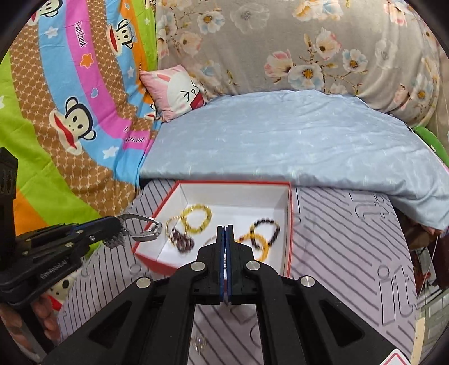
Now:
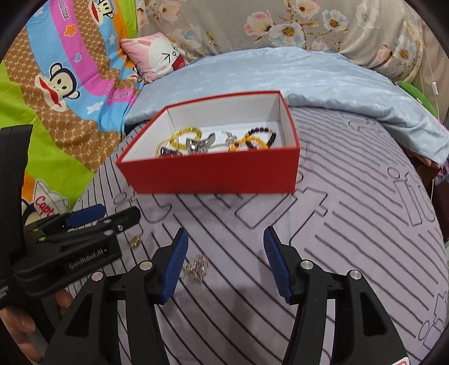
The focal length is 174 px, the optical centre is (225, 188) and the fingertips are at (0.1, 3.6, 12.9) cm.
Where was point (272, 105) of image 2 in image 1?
[281, 195]
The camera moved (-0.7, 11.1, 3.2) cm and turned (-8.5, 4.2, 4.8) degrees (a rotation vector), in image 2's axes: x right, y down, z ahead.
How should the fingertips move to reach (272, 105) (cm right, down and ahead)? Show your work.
Same point in image 1: (281, 195)
Lens distortion: too large to triangulate
Depth ≈ 28.5 cm
Right of the camera ≈ 8.6 cm
Down from the camera ≈ -15.3 cm
From the fingertips = (right, down, depth) - fingertips = (8.6, -15.3, 28.5) - (0.1, 3.6, 12.9) = (8.5, -18.9, 15.6) cm
Is that point where the fingertips would close? no
